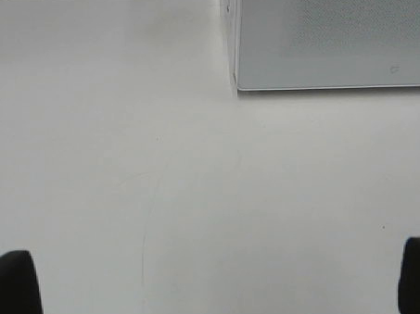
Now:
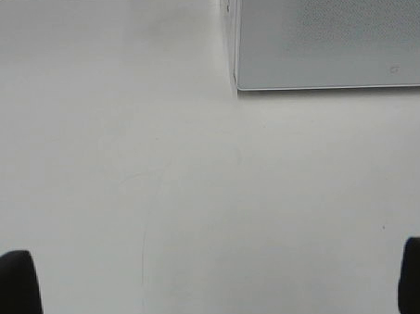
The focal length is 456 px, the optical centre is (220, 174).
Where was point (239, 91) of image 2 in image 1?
[239, 91]
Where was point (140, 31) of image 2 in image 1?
[140, 32]
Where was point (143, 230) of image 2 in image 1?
[143, 230]
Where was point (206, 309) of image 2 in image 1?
[206, 310]
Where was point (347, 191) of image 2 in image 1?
[347, 191]
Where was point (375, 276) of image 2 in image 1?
[376, 277]
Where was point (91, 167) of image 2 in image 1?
[91, 167]
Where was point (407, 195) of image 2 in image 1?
[407, 196]
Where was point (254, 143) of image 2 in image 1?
[254, 143]
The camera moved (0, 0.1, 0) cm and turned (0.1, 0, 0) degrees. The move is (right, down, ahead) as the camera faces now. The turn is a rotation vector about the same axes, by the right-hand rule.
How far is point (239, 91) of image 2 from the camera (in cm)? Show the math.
In image 1: (239, 91)
Lens distortion: small
With the camera's turn undone = (239, 91) rotated by (-0.1, 0, 0) degrees = (239, 92)
Shift in y = 92 − 91 = 1 px, too small to triangulate
Depth by eye ≈ 55.0 cm
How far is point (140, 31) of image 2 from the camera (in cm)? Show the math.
In image 1: (140, 32)
Lens distortion: small
With the camera's turn undone = (140, 32) rotated by (-0.1, 0, 0) degrees = (140, 33)
Shift in y = 33 − 31 = 2 px, too small to triangulate
Depth by eye ≈ 63.5 cm
